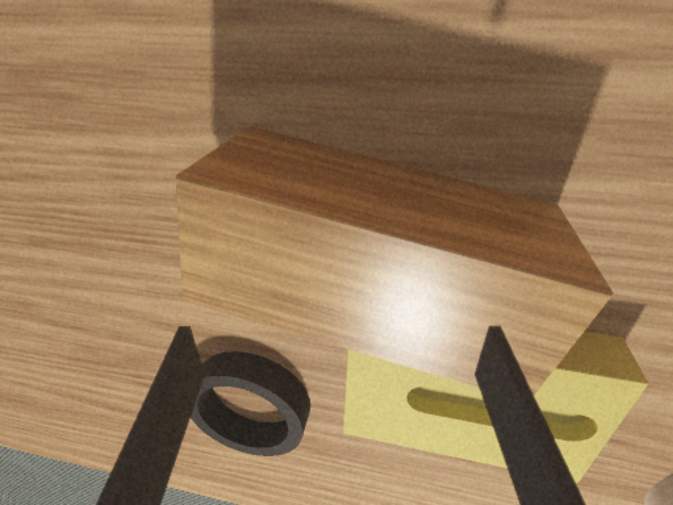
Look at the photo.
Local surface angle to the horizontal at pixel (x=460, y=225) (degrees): 90°
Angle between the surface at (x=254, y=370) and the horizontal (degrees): 90°
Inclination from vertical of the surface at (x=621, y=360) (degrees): 0°
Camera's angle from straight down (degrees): 35°
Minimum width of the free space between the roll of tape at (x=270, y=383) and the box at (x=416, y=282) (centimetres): 11.2cm
